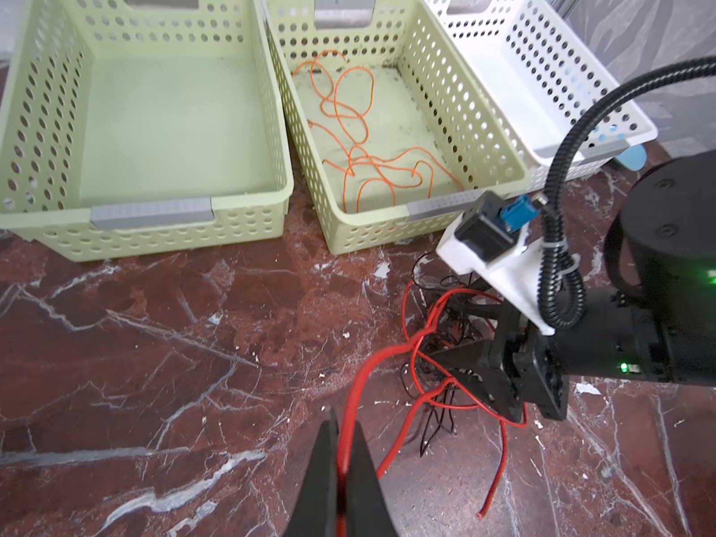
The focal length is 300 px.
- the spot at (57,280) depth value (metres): 0.255
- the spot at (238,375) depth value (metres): 0.260
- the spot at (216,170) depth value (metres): 0.325
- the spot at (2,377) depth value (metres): 0.221
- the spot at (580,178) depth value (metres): 0.457
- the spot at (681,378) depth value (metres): 0.179
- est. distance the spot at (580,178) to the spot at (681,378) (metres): 0.360
